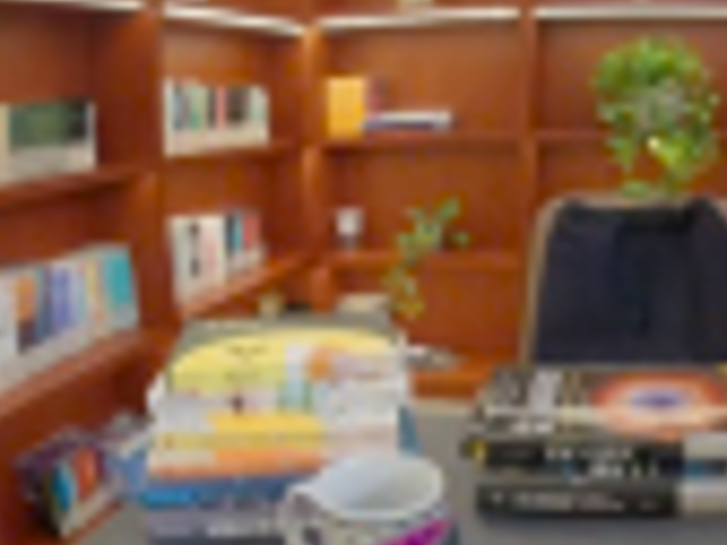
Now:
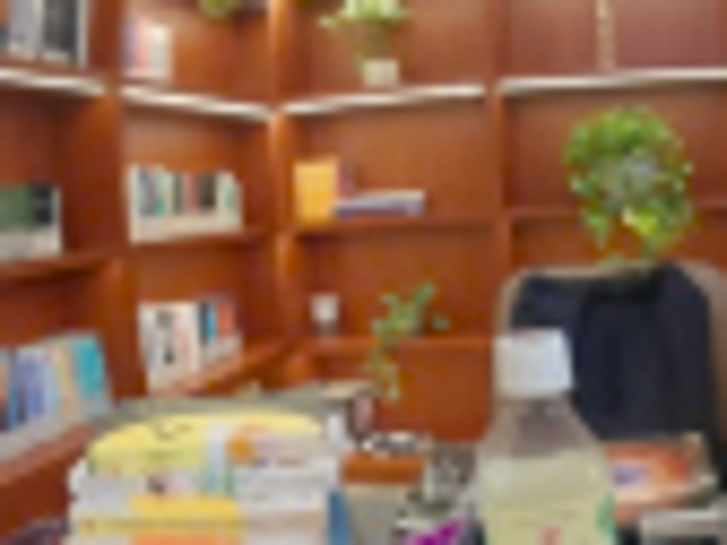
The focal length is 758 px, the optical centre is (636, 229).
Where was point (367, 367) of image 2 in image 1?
[388, 281]
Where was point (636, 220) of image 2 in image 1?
[661, 148]
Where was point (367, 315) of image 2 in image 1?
[391, 229]
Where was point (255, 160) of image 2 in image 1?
[286, 74]
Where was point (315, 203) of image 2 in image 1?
[344, 118]
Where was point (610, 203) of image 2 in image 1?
[637, 130]
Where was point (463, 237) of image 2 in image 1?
[488, 156]
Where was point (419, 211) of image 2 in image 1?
[447, 129]
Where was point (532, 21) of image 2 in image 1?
out of view
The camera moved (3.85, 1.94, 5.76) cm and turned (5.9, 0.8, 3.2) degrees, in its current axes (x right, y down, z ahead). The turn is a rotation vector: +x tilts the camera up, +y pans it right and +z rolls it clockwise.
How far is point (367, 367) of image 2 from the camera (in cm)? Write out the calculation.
Match in image 1: (388, 281)
Lens distortion: too large to triangulate
Depth ~ 263.1 cm
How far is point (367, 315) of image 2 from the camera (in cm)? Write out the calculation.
Match in image 1: (391, 229)
Lens distortion: too large to triangulate
Depth ~ 268.1 cm
